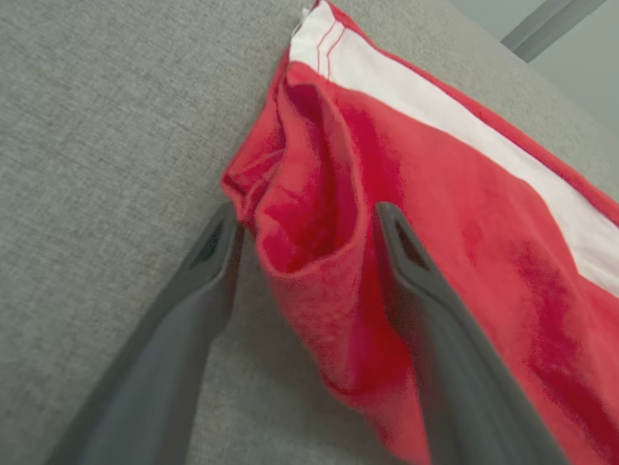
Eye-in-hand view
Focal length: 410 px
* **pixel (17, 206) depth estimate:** 100 millimetres.
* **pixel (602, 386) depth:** 137 millimetres.
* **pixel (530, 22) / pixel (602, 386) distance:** 665 millimetres.
